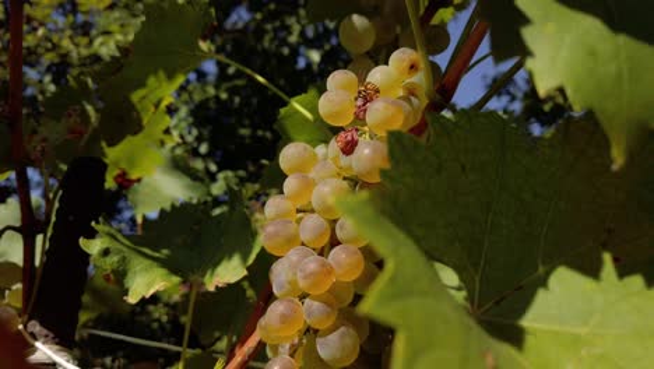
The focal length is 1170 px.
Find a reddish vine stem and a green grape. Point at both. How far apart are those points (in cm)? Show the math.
Reddish vine stem: pixel (460, 64), depth ≈ 44.9 cm
Green grape: pixel (371, 160), depth ≈ 41.5 cm
Difference in the image plane ≈ 5.1 cm
Depth difference = 44.9 - 41.5 = 3.4 cm
Total distance = √(difference in the image plane² + depth difference²) = √(5.1² + 3.4²) = 6.1 cm
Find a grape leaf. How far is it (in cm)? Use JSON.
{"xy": [178, 249], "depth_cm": 58.1}
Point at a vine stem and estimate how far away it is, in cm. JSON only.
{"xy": [263, 83], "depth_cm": 54.3}
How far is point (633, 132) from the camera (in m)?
0.36
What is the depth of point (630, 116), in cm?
36.5
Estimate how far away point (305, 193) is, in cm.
45.1
